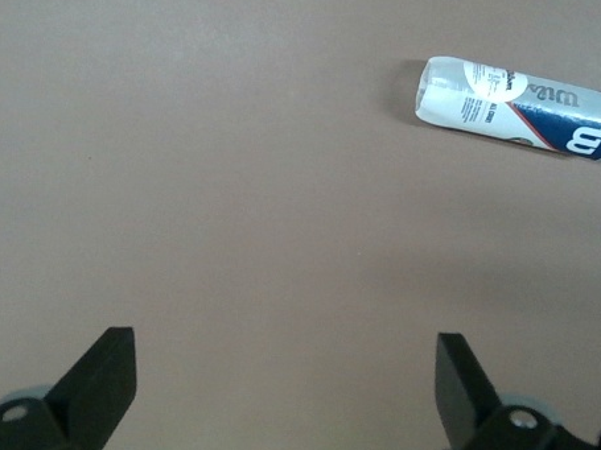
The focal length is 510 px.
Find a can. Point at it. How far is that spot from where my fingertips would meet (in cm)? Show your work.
Where the fingertips would meet: pixel (286, 361), depth: about 16.4 cm
Can: pixel (503, 103), depth: about 53.1 cm
Forward = object depth - fingertip depth = 53.1 - 16.4 = 36.7 cm
Right of the fingertips: about 20.3 cm
Down from the fingertips: about -12.9 cm
Straight-line distance = sqrt(forward^2 + right^2 + down^2) = sqrt(36.7^2 + 20.3^2 + (-12.9)^2) = 43.9 cm
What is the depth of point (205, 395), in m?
0.665
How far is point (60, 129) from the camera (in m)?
0.630
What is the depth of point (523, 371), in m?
0.640
